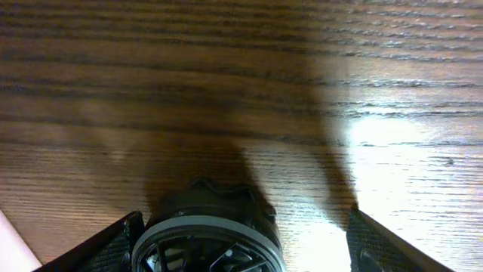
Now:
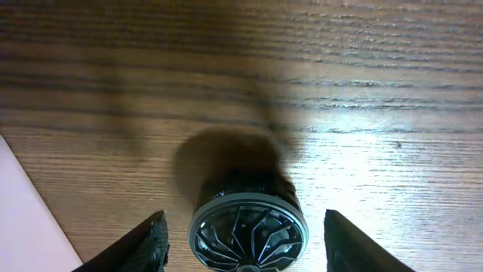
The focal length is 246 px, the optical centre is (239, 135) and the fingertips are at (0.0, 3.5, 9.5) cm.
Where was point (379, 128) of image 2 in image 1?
[425, 141]
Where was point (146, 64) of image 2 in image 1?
[125, 61]
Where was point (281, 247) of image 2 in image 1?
out of view
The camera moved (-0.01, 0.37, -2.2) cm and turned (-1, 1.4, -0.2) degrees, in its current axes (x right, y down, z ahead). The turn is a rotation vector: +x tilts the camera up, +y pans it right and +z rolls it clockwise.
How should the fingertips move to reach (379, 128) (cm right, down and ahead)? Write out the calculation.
In image 1: (425, 141)
Lens distortion: small
With the camera's turn undone = (425, 141) rotated by (1, -1.4, 0.2) degrees = (416, 137)
Shift in x = 416 - 379 = 37 px
Pixels from centre = 416 - 239 = 177 px
Depth = (focal length * move right - pixels from centre * move ahead) / shift = (246 * (-0.01) - 177 * (-2.2)) / 37 = (-2.46 - (-389.4)) / 37 = 386.94 / 37 = 10.5 cm
Right of the camera = (x - centre x) * depth / focal length = (379 - 239) * 10.5 / 246 = 6.0 cm
Down from the camera = (y - centre y) * depth / focal length = (128 - 135) * 10.5 / 246 = -0.3 cm
Offset = (right, down, depth) - fingertips = (6.0, -0.3, 10.5) - (0.0, 3.5, 9.5) = (6.0, -3.8, 1.0) cm
Between the fingers? no
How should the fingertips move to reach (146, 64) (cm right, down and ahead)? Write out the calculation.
In image 1: (125, 61)
Lens distortion: small
With the camera's turn undone = (125, 61) rotated by (1, -1.4, 0.2) degrees = (117, 55)
Shift in x = 117 - 146 = -29 px
Pixels from centre = 117 - 239 = -122 px
Depth = (focal length * move right - pixels from centre * move ahead) / shift = (246 * (-0.01) - (-122) * (-2.2)) / (-29) = (-2.46 - 268.4) / (-29) = -270.86 / (-29) = 9.3 cm
Right of the camera = (x - centre x) * depth / focal length = (146 - 239) * 9.3 / 246 = -3.5 cm
Down from the camera = (y - centre y) * depth / focal length = (64 - 135) * 9.3 / 246 = -2.7 cm
Offset = (right, down, depth) - fingertips = (-3.5, -2.7, 9.3) - (0.0, 3.5, 9.5) = (-3.5, -6.2, -0.2) cm
Between the fingers? no
